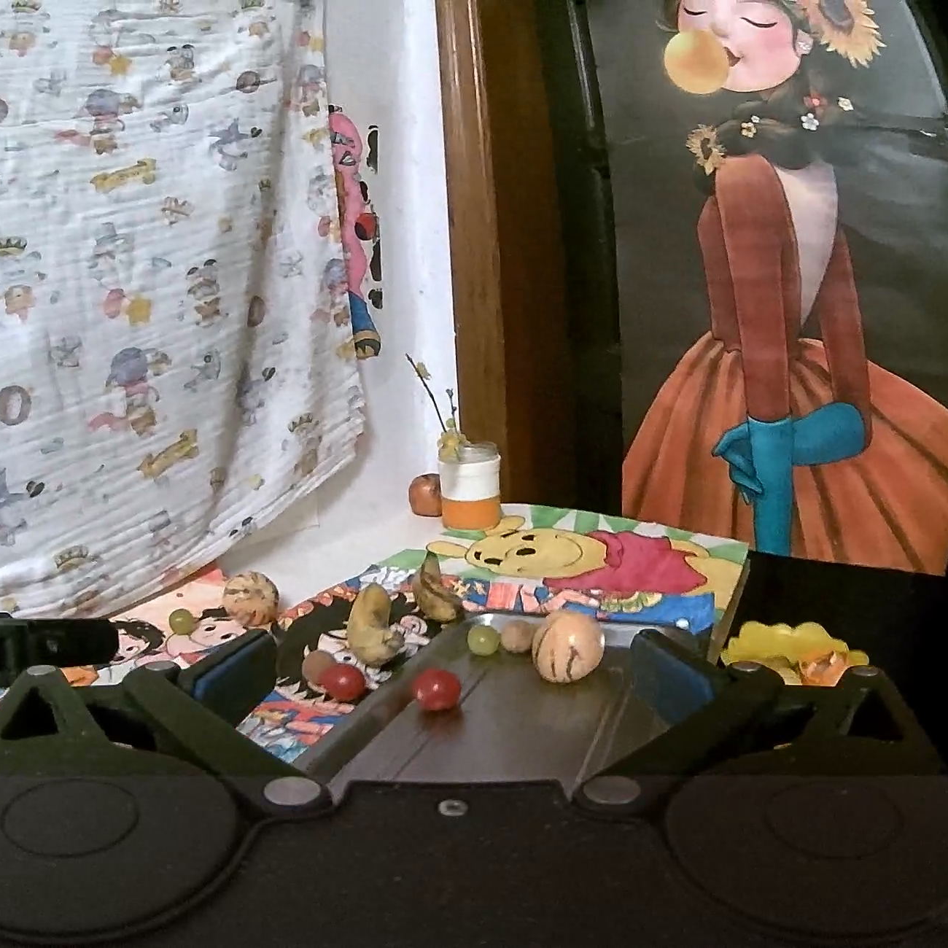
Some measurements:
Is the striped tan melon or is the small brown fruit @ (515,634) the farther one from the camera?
small brown fruit
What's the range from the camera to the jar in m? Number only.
0.696
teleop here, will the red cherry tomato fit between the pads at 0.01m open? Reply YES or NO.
NO
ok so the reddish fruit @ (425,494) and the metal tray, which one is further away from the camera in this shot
reddish fruit
